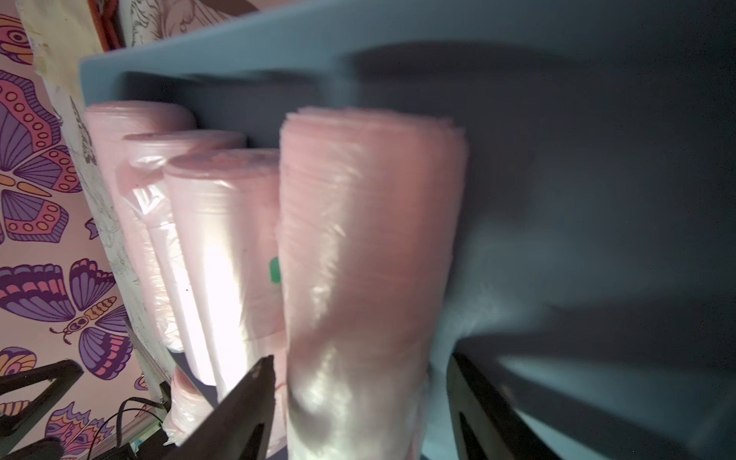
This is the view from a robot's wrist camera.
[request] Calculate the distance from the spot at <661, 437> to the spot at <588, 236>. (in centimeters)
[reply] Just about 5 centimeters.
[request] I want to know how far the spot at <545, 352> is from the camera. (in centimeters)
[reply] Looks like 8 centimeters.
[request] How far away does the spot at <550, 402> sit from the point where this was shot (centimeters)?
[reply] Roughly 8 centimeters from the viewpoint.
[request] From the camera, how far is the spot at <588, 236> (centimeters)?
[reply] 6 centimeters or so.
[request] Figure out whether the spot at <549, 231> or the spot at <175, 255> is nearer the camera.
[reply] The spot at <549, 231>, by the look of it.
[request] The spot at <661, 437> is how far from the camera (centimeters)?
[reply] Estimated at 7 centimeters.
[request] Distance of the spot at <534, 290> from the lens (centimeters)?
[reply] Maybe 7 centimeters.
[request] How far does the spot at <549, 231> sit from the spot at <545, 352> (centimeters)?
[reply] I get 4 centimeters.
